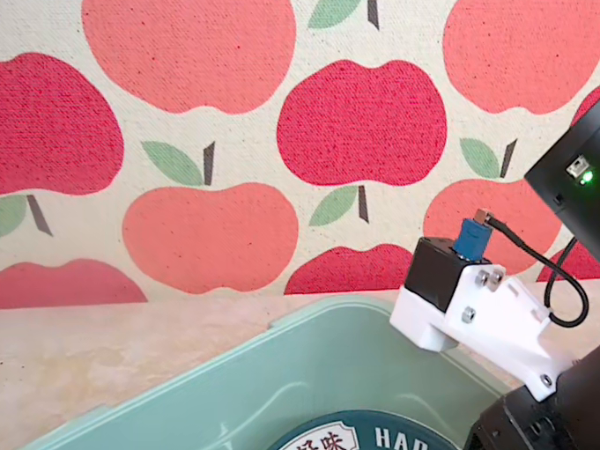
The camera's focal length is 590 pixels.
Camera distance of pixel (x=339, y=429)?
=> The camera is 31.3cm from pixel (x=339, y=429).
How far is pixel (x=154, y=335) from me, looking through this camera?
=> The depth is 66.4cm.
Which one is deeper in the image, pixel (x=395, y=403) or pixel (x=579, y=47)?
=> Pixel (x=579, y=47) lies farther out.
